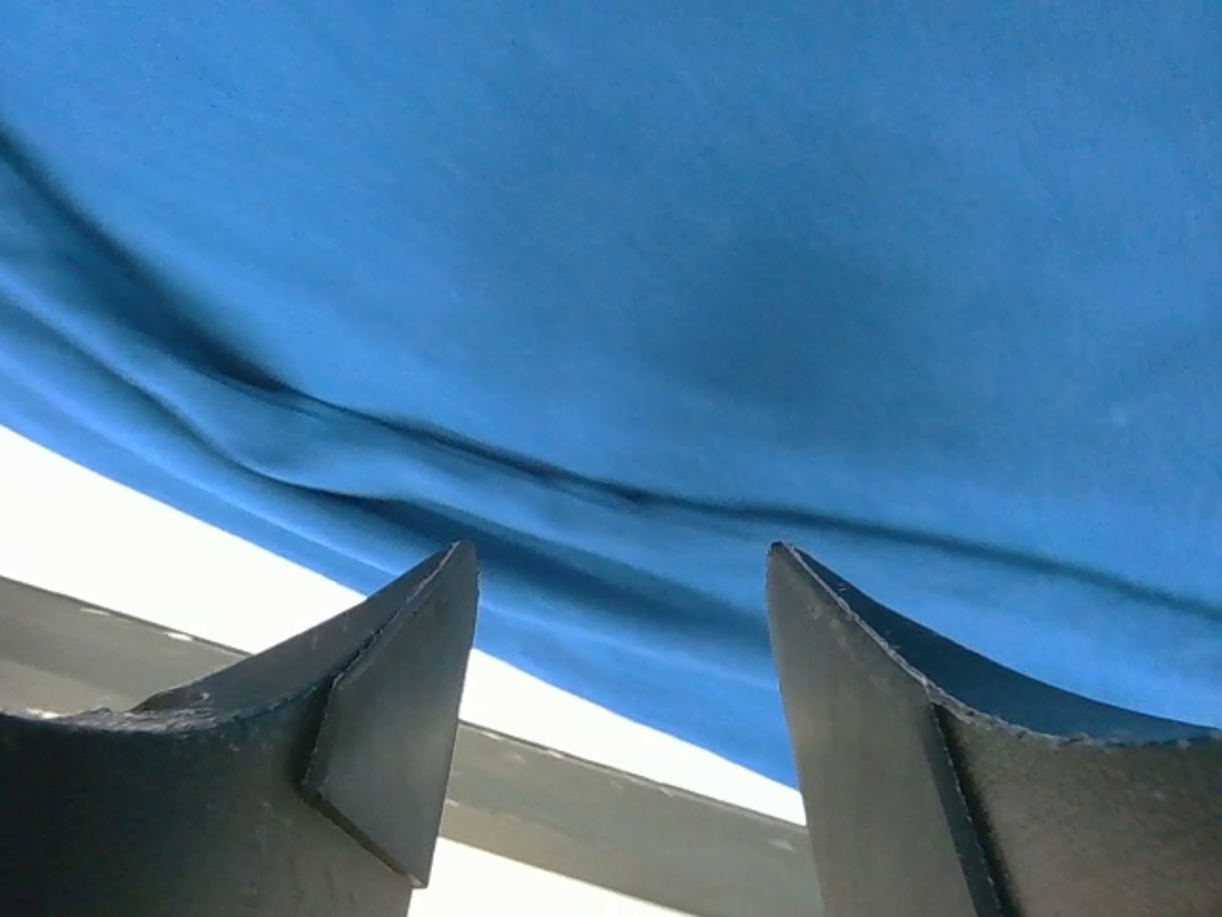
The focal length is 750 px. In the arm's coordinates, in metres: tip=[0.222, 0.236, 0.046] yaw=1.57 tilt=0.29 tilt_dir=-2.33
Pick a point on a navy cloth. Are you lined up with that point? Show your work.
Navy cloth: at (621, 295)
Where the gripper would land: (654, 447)
Offset right in the image ≈ -0.008 m
Offset up in the image ≈ 0.039 m
Image right, in the arm's axes = (cos(yaw), sin(yaw)) = (cos(1.57), sin(1.57)) = (0.001, 1.000)
Image up, in the arm's axes = (-sin(yaw), cos(yaw)) = (-1.000, 0.001)
Move = offset right × image right + offset up × image up = -0.008 × (0.001, 1.000) + 0.039 × (-1.000, 0.001) = (-0.039, -0.008) m
New position = tip + move = (0.222, 0.236) + (-0.039, -0.008) = (0.183, 0.228) m
Distance to move = √((-0.039)² + (-0.008)²) = 0.040 m
Lined up (within 0.02 m)? 0.040 ≥ 0.02, so no
